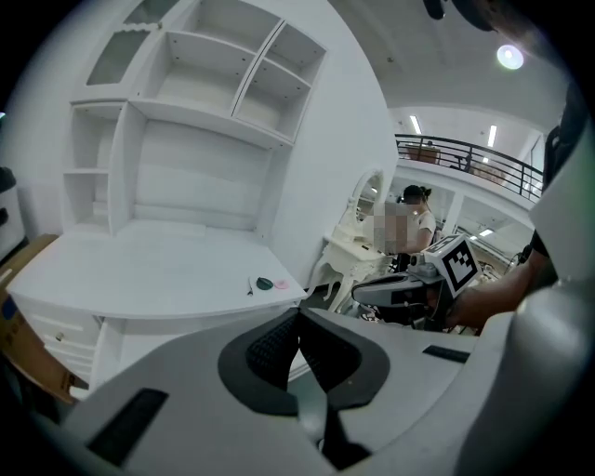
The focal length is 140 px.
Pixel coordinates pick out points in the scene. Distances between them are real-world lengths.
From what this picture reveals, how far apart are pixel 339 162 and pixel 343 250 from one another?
0.749 meters

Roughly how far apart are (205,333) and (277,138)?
662mm

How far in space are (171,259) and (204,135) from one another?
1.997 feet

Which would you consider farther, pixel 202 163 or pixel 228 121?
pixel 202 163

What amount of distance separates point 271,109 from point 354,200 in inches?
41.45

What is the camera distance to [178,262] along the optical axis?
37.8 centimetres

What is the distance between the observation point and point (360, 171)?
1236mm

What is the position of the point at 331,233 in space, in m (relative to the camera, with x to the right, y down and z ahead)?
(0.343, -0.052, 1.381)

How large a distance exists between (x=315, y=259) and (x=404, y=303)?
124.7 centimetres

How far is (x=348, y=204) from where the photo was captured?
1339 mm

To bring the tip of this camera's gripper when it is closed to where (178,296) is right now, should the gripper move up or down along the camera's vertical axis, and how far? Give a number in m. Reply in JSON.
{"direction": "down", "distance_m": 0.088}

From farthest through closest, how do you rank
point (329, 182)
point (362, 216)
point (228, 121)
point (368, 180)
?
point (362, 216)
point (368, 180)
point (329, 182)
point (228, 121)

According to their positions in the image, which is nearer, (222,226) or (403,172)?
(222,226)

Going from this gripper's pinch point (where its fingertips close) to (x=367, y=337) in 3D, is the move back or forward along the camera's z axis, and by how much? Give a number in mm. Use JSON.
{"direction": "back", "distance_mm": 54}

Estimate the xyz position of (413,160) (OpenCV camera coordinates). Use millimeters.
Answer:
(3092, -2101, 2825)

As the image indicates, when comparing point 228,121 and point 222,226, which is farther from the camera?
point 222,226

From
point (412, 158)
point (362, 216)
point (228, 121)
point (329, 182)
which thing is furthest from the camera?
point (412, 158)

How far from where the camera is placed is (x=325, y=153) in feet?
3.126

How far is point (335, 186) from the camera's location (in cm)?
114.4

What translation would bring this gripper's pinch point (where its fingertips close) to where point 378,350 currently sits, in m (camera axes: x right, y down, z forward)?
(0.027, -0.006, -0.064)

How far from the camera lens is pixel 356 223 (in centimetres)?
147.5

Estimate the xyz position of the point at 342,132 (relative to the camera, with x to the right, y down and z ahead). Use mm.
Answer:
(363, -853, 938)

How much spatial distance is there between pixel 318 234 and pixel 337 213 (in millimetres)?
288

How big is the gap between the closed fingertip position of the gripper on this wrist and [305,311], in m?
0.014

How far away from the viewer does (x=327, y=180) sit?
107.1 centimetres

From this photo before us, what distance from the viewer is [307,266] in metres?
1.375

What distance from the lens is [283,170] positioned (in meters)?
0.629
